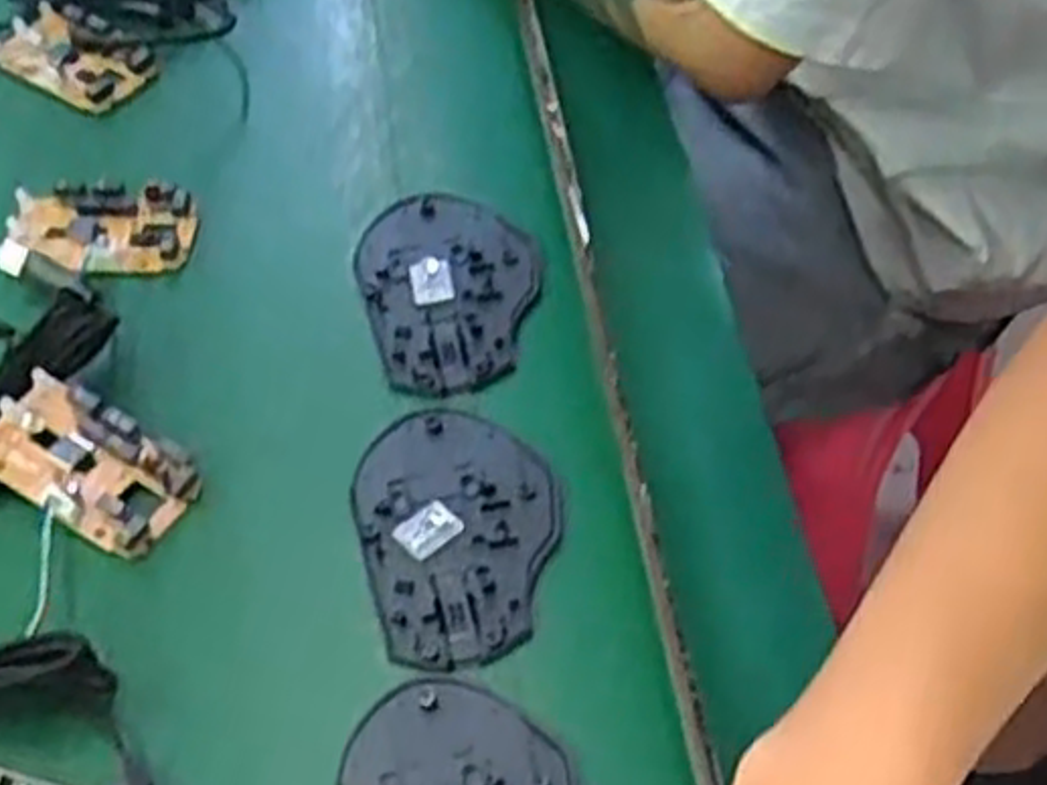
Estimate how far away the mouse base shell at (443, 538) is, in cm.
46.1
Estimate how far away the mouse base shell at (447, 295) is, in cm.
52.5
